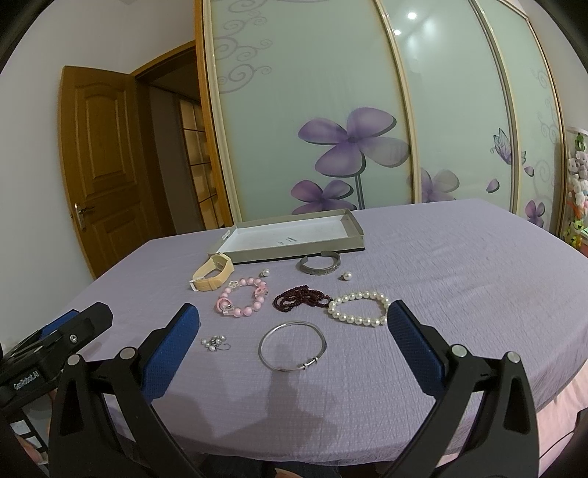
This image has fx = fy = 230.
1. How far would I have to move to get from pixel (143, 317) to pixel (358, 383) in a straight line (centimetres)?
31.8cm.
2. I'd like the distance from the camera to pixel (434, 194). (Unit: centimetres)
93.5cm.
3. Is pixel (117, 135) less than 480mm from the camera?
No.
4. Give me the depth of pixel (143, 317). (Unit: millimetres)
284mm.
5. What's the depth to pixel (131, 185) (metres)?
1.379m.
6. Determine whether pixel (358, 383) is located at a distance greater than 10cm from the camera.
Yes.
